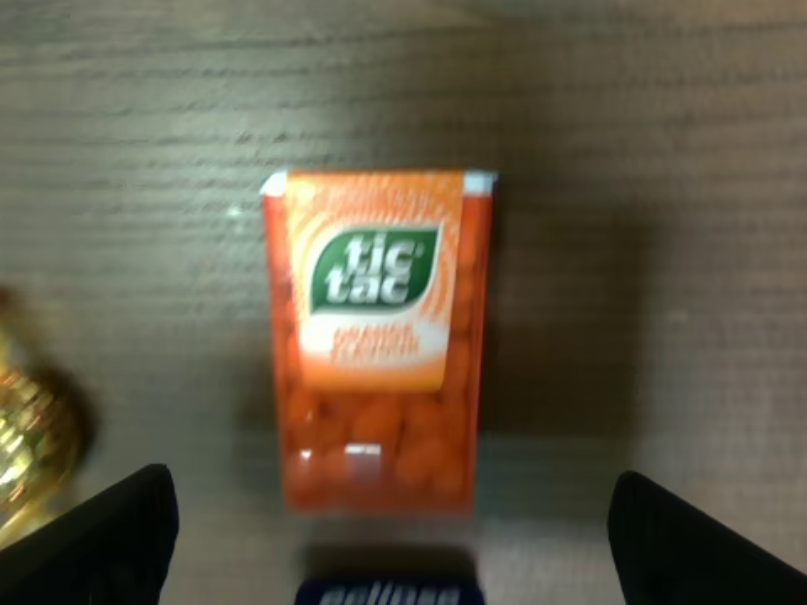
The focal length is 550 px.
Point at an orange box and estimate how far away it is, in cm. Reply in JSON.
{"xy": [377, 234], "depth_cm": 9.2}
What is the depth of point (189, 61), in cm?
9.4
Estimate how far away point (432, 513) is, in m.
0.11
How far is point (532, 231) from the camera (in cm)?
10.1
